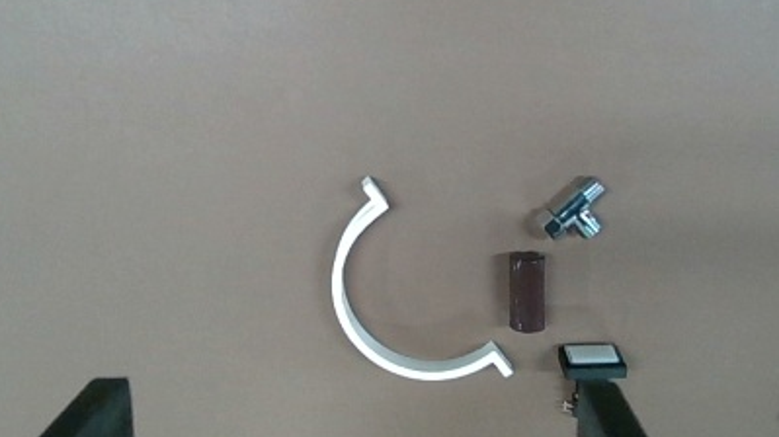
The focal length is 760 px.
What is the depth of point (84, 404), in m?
0.138
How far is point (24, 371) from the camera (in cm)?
63.9
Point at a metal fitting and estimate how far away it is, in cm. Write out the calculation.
Pixel: (567, 213)
Edges: (553, 237), (604, 186)
Size in the image = √((604 − 553)² + (237 − 186)²) = 72 px
Real size ≈ 5.8 cm
Distance from the camera = focal length × real size ÷ size in the image = 760 × 5.8 ÷ 72 = 61.2 cm
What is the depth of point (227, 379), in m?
0.641
